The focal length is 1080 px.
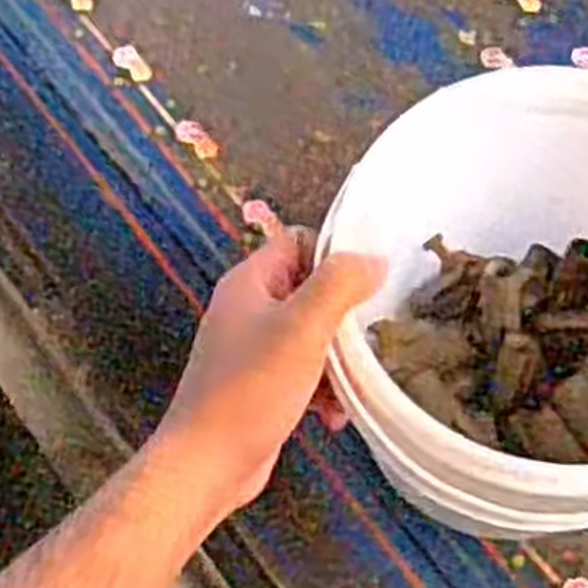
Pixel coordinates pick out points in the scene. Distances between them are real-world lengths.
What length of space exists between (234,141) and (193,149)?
0.027 metres

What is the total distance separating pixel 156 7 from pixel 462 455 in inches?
17.89

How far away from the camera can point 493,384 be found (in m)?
0.593

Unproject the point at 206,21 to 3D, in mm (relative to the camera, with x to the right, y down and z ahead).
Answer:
(-62, -193, 778)

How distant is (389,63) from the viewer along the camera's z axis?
746mm

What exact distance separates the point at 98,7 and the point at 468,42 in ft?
0.869

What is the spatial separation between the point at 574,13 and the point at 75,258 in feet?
1.282

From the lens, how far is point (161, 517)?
1.440ft

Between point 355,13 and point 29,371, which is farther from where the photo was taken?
point 355,13

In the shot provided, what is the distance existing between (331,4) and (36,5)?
0.211 metres

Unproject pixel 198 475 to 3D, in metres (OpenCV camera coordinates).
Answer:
(-0.039, 0.075, 0.445)

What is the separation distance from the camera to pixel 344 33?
76.1 cm

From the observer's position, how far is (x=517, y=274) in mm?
599

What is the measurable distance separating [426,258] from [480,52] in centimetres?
20.2

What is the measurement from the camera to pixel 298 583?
23.82 inches

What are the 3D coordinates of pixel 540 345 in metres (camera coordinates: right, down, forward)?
(0.135, 0.029, 0.594)

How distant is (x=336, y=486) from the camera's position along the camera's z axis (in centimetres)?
61.6

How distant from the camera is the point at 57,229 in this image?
70.2 centimetres

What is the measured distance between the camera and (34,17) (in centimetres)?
77.9
